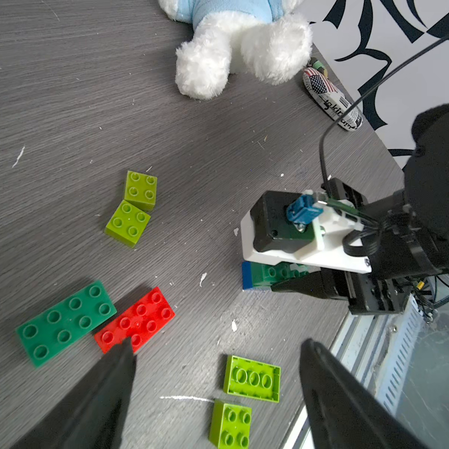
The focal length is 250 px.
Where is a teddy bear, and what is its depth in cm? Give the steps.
Position in the image: (252, 36)
Endpoints: (177, 49), (310, 49)
Span in the image = 310 - 177 = 133 px
True span ≈ 15.9 cm
Distance = focal length × true span / span in the image = 250 × 15.9 / 133 = 29.9 cm
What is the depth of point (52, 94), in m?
0.27
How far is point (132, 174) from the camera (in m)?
0.26
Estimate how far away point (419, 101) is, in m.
0.58
